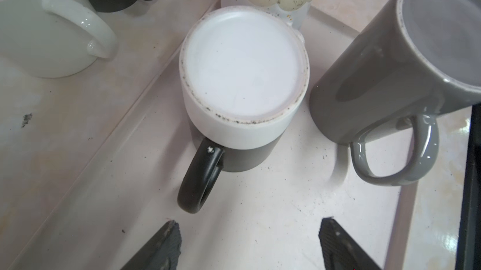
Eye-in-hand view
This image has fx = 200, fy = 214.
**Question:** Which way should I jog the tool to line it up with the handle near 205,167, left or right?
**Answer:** left

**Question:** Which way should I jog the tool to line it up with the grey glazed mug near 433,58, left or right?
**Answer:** right

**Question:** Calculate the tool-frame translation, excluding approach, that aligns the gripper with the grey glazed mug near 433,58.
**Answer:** right 9.7 cm, then up 7.0 cm

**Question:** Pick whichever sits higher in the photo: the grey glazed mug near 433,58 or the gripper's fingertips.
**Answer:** the grey glazed mug near 433,58

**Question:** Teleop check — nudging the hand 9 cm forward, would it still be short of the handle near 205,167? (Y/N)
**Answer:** N

